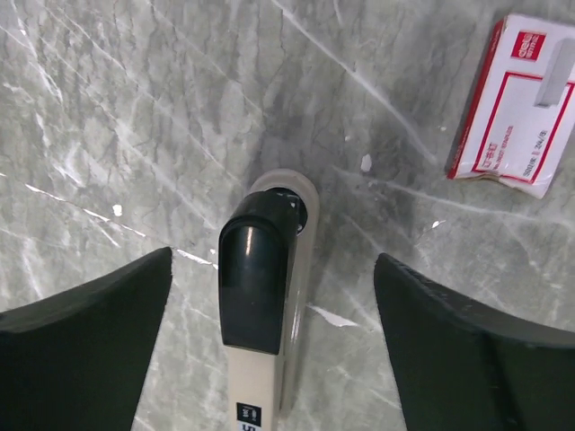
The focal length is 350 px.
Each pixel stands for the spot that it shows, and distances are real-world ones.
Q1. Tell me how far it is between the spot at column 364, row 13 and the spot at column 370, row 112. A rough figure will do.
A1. Looks like 43 mm.

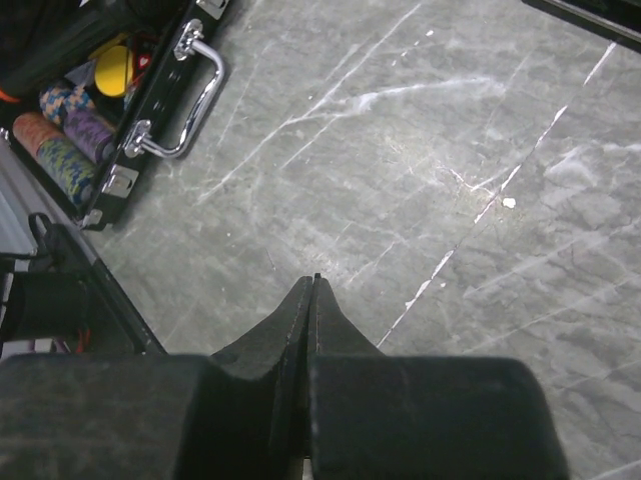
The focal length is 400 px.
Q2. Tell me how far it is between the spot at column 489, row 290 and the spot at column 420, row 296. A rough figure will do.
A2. Looks like 40 mm.

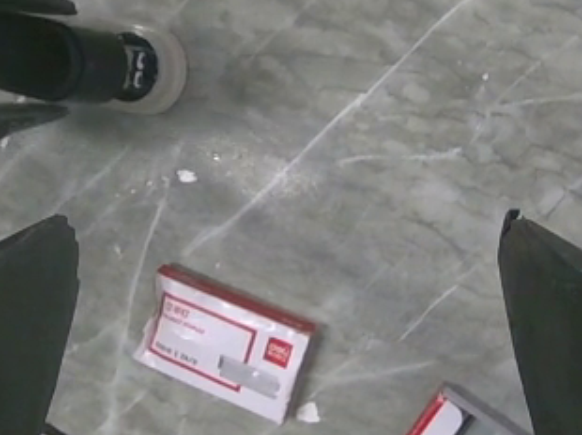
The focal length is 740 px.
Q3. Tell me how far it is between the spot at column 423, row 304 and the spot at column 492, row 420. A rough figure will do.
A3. Looks like 48 mm.

